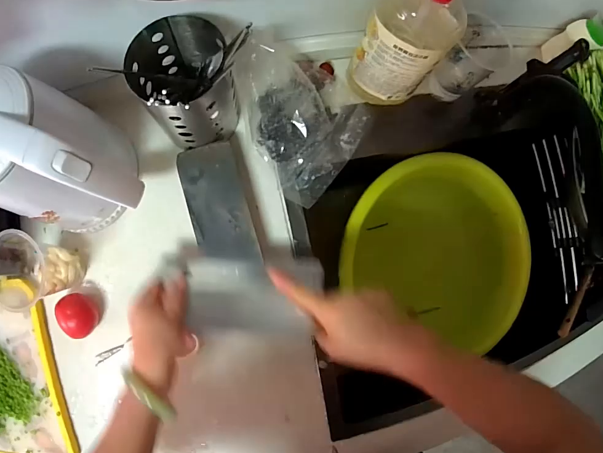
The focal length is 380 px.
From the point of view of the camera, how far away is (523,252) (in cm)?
58.4

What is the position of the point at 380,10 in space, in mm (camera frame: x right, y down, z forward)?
(88, -219, 338)

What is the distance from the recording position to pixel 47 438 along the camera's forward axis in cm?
39.7

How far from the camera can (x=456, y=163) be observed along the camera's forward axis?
564mm

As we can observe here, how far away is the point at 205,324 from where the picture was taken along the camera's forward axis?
1.432ft

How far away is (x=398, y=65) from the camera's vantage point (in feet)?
1.276

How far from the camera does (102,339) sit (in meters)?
0.441

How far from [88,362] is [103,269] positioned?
137mm

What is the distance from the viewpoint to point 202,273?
42.2 cm

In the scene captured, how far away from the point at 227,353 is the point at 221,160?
23.8 cm

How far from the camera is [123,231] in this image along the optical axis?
0.454 metres

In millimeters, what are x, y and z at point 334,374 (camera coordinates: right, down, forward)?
(47, 193, 467)

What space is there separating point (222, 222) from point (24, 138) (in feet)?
0.812

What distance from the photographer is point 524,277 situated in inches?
23.00

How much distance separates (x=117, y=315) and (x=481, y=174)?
1.932ft

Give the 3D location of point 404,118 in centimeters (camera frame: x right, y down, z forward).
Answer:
(16.7, -16.7, 56.8)
